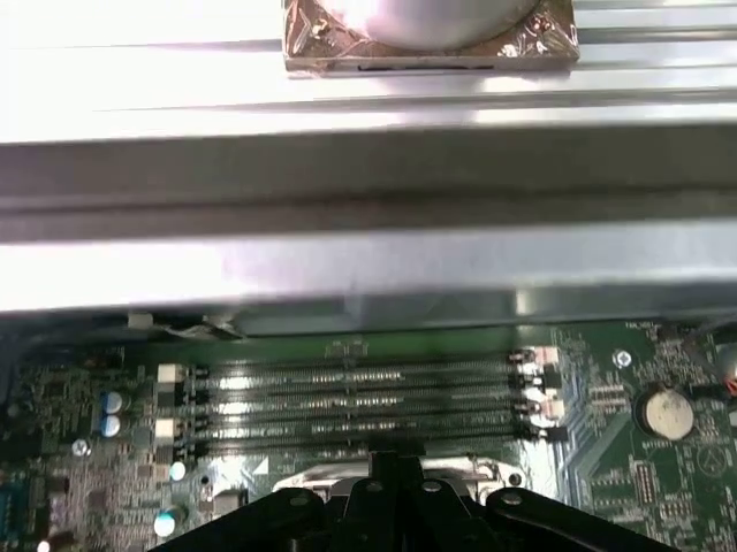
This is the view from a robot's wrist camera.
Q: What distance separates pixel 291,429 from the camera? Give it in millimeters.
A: 190 millimeters
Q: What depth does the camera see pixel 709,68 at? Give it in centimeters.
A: 25.0 centimeters
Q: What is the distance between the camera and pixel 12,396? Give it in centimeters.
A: 18.7 centimeters
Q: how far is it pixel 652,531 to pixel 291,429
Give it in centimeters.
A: 15.5 centimeters
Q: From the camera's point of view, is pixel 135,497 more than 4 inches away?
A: yes
